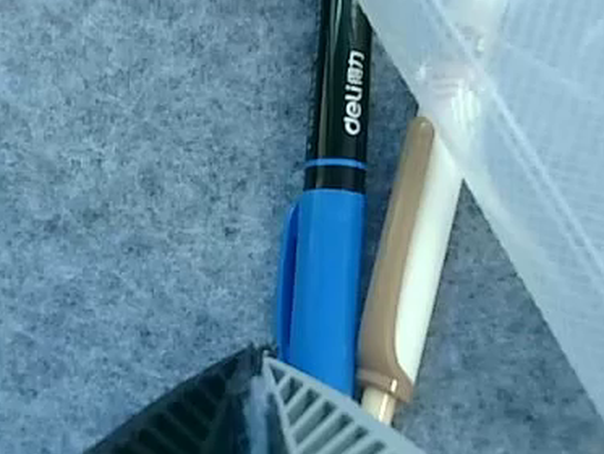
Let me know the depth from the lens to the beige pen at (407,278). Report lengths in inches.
5.0 inches

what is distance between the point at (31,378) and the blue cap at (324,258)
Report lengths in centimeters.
6.1 centimeters

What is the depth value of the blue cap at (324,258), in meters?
0.129 meters

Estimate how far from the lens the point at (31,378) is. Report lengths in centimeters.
13.8 centimeters

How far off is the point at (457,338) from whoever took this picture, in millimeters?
134 millimeters

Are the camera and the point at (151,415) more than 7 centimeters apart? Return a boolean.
true

